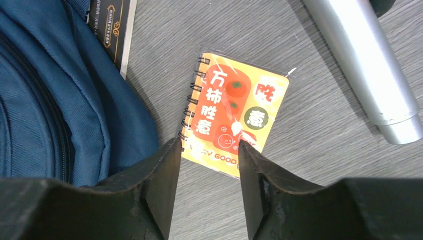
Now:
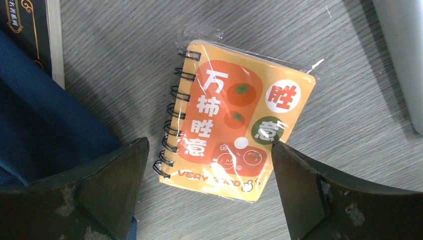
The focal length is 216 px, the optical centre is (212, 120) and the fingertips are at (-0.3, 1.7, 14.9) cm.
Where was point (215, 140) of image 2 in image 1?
[218, 122]
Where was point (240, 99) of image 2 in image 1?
[235, 92]
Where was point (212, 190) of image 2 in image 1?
[215, 165]
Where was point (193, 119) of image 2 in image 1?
[203, 105]
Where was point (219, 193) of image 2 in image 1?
[220, 169]
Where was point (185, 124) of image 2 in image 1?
[197, 108]
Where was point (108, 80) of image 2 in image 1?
[152, 79]
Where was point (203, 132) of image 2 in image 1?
[209, 115]
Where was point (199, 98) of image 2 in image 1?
[208, 89]
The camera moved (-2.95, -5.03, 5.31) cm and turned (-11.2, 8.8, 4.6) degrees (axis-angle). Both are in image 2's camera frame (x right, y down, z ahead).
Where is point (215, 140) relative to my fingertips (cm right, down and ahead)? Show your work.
Match in image 1: (218, 122)
Lens distortion: small
Corrected for the turn = (218, 122) rotated by (11.2, -8.8, -4.6) degrees = (183, 80)
Disparity in y = 80 - 140 = -60 px
Pixels from centre = 80 - 120 = -40 px
Depth = (focal length × move down - pixels from centre × move ahead) / disparity = (216 × (-5.03) - (-40) × 5.31) / (-60) = (-1086.48 - (-212.4)) / (-60) = -874.08 / (-60) = 14.6 cm
Right of the camera = (x - centre x) × depth / focal length = (215 - 212) × 14.6 / 216 = 0.2 cm
Down from the camera = (y - centre y) × depth / focal length = (140 - 120) × 14.6 / 216 = 1.4 cm
From the fingertips = (right, down, depth) - fingertips = (0.2, 1.4, 14.6) - (-0.3, 1.7, 14.9) = (0.5, -0.3, -0.3) cm
Between the fingers? yes
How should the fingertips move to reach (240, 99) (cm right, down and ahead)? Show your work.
Match in image 1: (235, 92)
Lens distortion: small
Corrected for the turn = (235, 92) rotated by (11.2, -8.8, -4.6) degrees = (198, 47)
Disparity in y = 47 - 99 = -52 px
Pixels from centre = 47 - 120 = -73 px
Depth = (focal length × move down - pixels from centre × move ahead) / disparity = (216 × (-5.03) - (-73) × 5.31) / (-52) = (-1086.48 - (-387.63)) / (-52) = -698.85 / (-52) = 13.4 cm
Right of the camera = (x - centre x) × depth / focal length = (240 - 212) × 13.4 / 216 = 1.7 cm
Down from the camera = (y - centre y) × depth / focal length = (99 - 120) × 13.4 / 216 = -1.3 cm
From the fingertips = (right, down, depth) - fingertips = (1.7, -1.3, 13.4) - (-0.3, 1.7, 14.9) = (2.0, -3.0, -1.5) cm
Between the fingers? no
